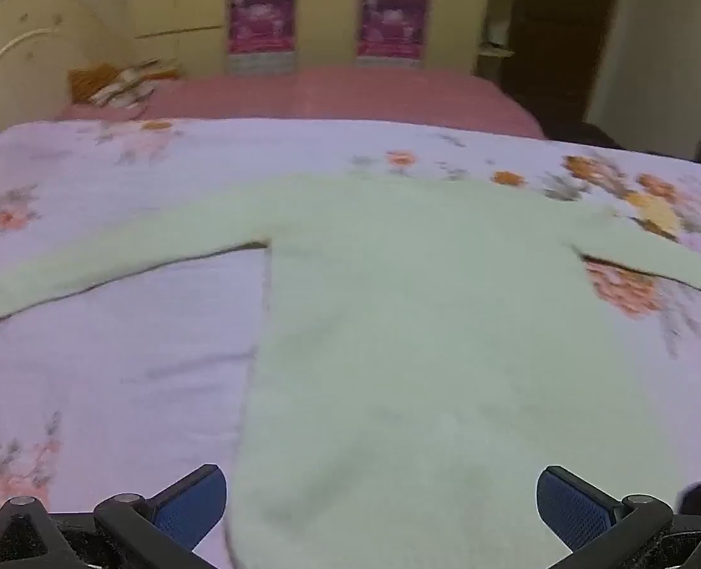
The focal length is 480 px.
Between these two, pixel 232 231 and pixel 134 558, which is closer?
pixel 134 558

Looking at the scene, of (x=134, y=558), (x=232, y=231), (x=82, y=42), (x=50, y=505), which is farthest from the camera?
(x=82, y=42)

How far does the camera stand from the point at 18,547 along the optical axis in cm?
6.8

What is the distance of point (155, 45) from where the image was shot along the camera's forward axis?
245.0 centimetres

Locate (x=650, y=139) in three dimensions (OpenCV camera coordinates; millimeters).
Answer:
(2203, -1187, 2935)

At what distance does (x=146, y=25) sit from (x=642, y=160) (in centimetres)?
273.9

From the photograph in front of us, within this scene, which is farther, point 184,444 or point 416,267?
point 416,267

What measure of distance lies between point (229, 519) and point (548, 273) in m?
0.41

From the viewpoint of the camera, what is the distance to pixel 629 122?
10.401 feet

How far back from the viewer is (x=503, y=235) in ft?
1.79

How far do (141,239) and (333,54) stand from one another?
8.148ft

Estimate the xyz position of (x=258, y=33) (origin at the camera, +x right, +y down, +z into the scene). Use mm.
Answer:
(-559, -1513, 2508)

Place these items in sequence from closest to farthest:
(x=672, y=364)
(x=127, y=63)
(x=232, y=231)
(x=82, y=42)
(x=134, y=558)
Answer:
(x=134, y=558) < (x=672, y=364) < (x=232, y=231) < (x=82, y=42) < (x=127, y=63)

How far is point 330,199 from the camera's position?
58.7 cm

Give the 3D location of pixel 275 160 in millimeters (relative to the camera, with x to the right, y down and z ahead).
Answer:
(-112, -185, 681)

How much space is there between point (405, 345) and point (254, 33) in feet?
8.81

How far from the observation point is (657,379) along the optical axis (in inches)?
15.04

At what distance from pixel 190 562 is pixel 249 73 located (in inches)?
95.26

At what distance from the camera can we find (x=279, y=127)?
0.78 m

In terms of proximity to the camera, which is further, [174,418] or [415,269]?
[415,269]

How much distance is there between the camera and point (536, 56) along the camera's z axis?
302.2 cm

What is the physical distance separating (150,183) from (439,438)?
1.745ft

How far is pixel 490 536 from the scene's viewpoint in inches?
10.91
